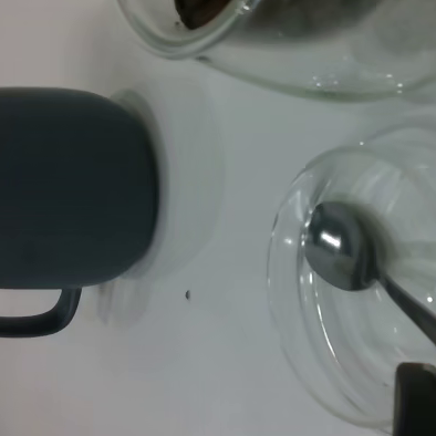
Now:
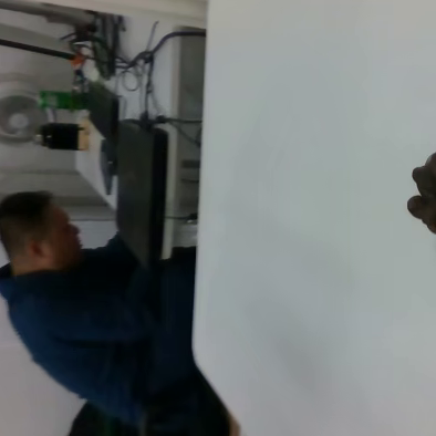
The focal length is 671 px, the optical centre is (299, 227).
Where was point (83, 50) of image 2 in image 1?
out of view
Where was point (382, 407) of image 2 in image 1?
[22, 432]
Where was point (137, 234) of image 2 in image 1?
out of view
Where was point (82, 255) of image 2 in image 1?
out of view
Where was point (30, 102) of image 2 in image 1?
out of view
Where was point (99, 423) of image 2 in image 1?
out of view
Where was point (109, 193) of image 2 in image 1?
out of view
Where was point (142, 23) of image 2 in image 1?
out of view
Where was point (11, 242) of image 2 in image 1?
out of view
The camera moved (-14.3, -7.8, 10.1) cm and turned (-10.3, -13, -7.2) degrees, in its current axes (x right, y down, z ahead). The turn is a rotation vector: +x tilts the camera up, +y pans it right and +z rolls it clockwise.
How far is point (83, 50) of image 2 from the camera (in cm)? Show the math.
In image 1: out of view, so can't triangulate
Depth by eye: about 193.8 cm
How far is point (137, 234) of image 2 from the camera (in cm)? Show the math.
In image 1: out of view, so can't triangulate
Depth by eye: about 129.2 cm
